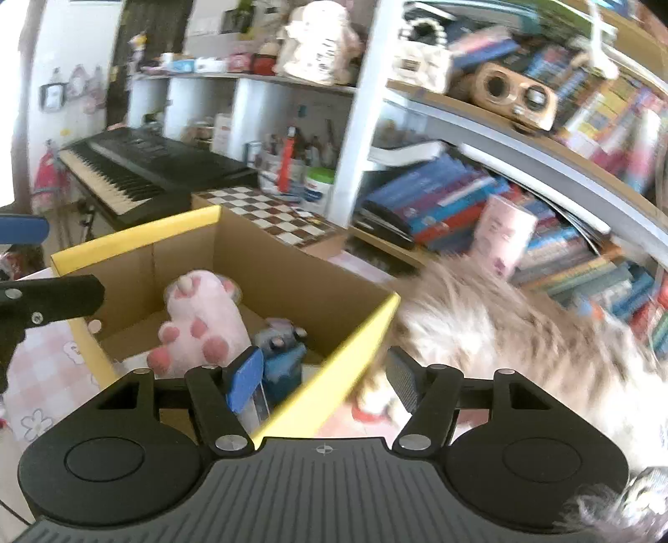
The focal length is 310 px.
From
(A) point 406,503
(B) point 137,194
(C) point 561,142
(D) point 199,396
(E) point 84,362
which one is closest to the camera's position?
(A) point 406,503

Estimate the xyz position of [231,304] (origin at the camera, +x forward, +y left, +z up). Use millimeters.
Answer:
(258, 78, -23)

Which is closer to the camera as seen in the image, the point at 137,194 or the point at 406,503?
the point at 406,503

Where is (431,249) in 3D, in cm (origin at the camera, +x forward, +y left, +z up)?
(56.2, -20.5, 5.2)

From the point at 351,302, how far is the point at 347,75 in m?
0.484

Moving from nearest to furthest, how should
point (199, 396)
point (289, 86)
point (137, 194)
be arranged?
point (199, 396) → point (137, 194) → point (289, 86)

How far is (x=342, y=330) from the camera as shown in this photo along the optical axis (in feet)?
0.981

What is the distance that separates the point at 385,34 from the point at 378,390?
0.525m

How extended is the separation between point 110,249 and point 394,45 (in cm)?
51.0

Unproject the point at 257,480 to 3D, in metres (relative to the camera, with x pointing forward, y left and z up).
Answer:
(0.045, 0.011, -0.035)

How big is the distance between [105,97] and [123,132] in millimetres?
1278

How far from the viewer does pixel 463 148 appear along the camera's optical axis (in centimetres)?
43.9

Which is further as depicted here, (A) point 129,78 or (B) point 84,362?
(A) point 129,78

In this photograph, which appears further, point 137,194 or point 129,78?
point 129,78

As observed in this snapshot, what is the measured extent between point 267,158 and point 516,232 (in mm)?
645

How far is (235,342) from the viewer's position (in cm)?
22.6

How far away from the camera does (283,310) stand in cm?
33.5

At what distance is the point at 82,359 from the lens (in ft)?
0.788

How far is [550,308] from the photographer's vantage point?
33.5 centimetres

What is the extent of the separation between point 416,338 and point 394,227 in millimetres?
297

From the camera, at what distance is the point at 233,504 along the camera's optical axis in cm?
3.9

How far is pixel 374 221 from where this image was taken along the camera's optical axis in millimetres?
579

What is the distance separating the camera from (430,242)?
0.559 m
